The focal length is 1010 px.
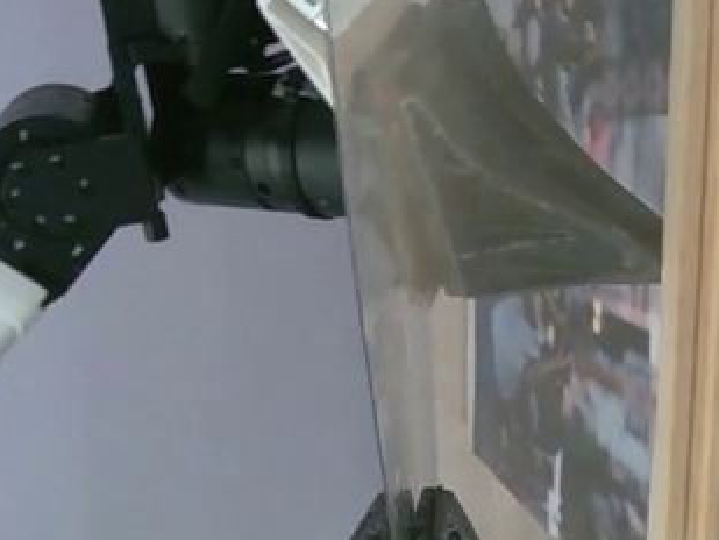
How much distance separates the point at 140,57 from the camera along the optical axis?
0.41 m

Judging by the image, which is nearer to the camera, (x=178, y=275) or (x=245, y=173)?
(x=245, y=173)

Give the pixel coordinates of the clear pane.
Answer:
(389,271)

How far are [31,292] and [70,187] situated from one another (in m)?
0.05

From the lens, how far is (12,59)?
2.713 feet

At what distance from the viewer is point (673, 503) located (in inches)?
15.12

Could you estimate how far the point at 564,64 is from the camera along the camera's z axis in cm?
50.2

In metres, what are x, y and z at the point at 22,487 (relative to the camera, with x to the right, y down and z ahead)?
(-0.277, 0.181, 0.840)

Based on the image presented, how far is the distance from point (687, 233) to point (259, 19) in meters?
0.18

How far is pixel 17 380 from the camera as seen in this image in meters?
0.84

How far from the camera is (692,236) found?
36.8 cm

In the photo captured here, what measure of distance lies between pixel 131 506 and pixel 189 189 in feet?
1.64

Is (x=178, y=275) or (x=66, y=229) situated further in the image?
(x=178, y=275)

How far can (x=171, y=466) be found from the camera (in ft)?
2.83

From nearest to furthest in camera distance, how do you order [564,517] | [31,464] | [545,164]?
1. [545,164]
2. [564,517]
3. [31,464]

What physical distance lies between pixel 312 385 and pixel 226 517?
0.453ft

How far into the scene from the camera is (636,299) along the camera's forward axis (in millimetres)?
431

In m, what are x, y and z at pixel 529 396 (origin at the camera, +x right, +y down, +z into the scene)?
(0.099, 0.074, 0.573)
